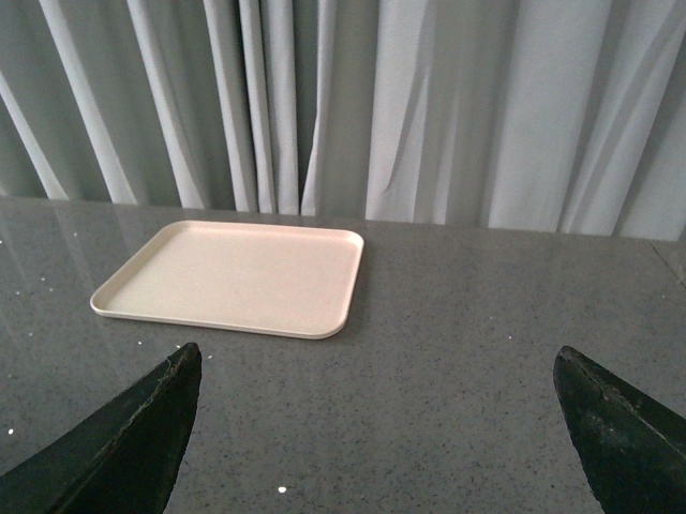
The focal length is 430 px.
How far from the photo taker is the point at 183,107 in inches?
25.50

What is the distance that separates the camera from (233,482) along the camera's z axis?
31.7cm

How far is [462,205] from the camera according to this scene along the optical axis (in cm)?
65.7

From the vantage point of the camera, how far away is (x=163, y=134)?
686 mm

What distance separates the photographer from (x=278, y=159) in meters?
0.660

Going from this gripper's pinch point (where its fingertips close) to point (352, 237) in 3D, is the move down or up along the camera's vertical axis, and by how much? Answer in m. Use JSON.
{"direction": "up", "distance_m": 0.059}

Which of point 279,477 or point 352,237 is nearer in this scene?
point 279,477

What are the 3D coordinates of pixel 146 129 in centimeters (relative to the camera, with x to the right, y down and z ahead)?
(-32.3, -21.9, 69.6)

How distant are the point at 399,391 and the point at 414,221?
1.112 ft

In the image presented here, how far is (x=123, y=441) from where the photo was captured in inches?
2.71

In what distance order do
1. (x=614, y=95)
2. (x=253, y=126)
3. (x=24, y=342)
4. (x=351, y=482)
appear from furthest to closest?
(x=253, y=126) > (x=614, y=95) > (x=24, y=342) > (x=351, y=482)

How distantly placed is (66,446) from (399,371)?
14.41 inches

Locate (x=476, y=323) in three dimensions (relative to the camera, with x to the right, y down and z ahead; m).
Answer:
(0.146, 0.068, 0.468)

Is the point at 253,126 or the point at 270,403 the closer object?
the point at 270,403

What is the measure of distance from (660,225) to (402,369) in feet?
1.516

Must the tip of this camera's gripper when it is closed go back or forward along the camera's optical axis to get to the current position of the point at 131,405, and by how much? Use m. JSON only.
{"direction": "back", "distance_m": 0.025}

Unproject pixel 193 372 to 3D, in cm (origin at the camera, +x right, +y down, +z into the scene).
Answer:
(-3.3, 2.4, 9.3)

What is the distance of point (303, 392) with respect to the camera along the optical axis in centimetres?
39.0

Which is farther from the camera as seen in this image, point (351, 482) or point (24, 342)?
point (24, 342)

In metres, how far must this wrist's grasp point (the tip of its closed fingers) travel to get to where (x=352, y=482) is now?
0.258

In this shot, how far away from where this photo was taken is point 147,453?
76mm

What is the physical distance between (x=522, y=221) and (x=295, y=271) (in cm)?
34.6

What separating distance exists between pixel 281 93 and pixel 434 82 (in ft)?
0.688

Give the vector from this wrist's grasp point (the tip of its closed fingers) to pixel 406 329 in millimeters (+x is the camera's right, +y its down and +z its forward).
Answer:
(61, 50, 361)

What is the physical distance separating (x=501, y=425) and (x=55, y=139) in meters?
0.802

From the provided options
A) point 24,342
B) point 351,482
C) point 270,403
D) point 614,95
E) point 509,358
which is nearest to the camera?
point 351,482

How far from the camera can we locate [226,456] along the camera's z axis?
0.335 meters
